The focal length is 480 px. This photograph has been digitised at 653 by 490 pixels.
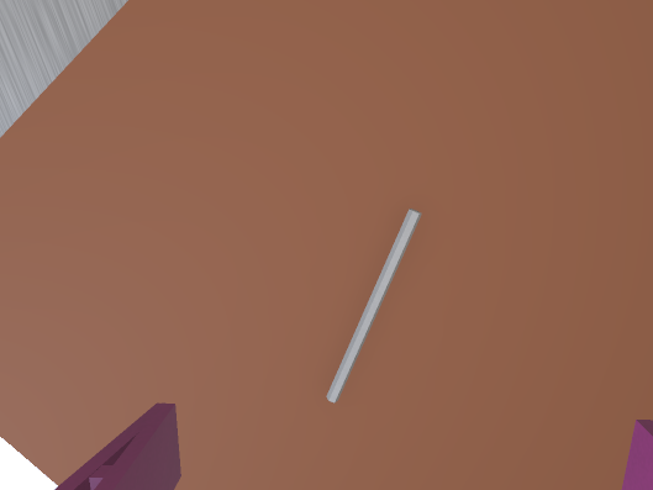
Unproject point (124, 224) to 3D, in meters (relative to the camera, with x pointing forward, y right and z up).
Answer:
(0.167, -0.068, 0.007)

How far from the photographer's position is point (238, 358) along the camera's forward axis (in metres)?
0.175

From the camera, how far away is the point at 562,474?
0.176 metres

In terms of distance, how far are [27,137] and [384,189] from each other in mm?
117

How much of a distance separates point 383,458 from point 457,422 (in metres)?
0.032

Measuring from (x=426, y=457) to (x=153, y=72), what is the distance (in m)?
0.164

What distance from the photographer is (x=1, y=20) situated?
6.18 inches

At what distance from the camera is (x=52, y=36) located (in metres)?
0.157

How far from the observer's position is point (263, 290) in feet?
0.553

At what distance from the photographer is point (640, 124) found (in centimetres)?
14.7

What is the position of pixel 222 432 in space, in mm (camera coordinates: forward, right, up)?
(182, -39, -71)

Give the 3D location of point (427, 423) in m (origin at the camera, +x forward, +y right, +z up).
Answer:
(0.176, 0.038, -0.067)

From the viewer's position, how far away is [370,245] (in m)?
0.162

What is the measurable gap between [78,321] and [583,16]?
0.193 metres

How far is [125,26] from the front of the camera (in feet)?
0.501

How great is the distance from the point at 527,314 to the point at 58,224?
0.536 ft

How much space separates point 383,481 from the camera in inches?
7.19
